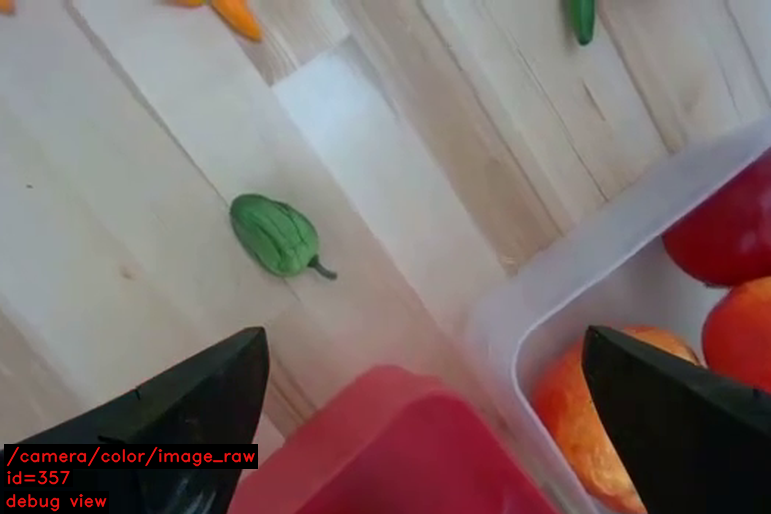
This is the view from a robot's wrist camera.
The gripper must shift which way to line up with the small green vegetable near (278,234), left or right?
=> Left
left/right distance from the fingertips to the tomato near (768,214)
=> Right: 14.7 centimetres
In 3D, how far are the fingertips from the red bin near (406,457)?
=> About 14.0 centimetres
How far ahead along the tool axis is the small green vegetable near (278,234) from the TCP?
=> About 8.7 centimetres
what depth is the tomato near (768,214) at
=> About 19.3 centimetres
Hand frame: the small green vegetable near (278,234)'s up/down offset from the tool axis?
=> Up: 0.1 centimetres
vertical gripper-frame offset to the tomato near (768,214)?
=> Up: 0.8 centimetres
